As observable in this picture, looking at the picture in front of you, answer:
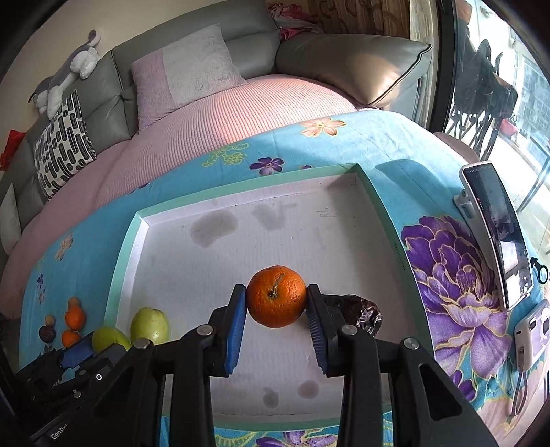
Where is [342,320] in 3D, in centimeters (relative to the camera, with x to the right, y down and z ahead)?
(3.0, 3.7, 8.3)

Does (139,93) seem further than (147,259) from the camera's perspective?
Yes

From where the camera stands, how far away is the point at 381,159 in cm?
25.1

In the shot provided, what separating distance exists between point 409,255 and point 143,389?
0.214 metres

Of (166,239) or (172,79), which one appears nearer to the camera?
(166,239)

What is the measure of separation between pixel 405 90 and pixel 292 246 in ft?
1.700

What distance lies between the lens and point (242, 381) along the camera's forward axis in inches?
5.57

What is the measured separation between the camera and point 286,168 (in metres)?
0.275

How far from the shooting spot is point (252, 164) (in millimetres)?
295

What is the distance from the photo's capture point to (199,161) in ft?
1.093

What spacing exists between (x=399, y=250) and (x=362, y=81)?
44.3 centimetres

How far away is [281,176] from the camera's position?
226mm

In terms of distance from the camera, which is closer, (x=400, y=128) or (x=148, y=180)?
(x=400, y=128)

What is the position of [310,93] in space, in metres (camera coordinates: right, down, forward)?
(0.090, -0.351, 0.423)

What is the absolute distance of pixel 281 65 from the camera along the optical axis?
25.15 inches

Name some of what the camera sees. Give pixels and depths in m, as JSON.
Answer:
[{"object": "dark wrinkled fruit", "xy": [364, 313], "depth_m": 0.126}, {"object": "orange", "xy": [277, 301], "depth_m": 0.107}]

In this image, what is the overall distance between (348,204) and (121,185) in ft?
1.562

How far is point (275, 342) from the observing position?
0.513ft
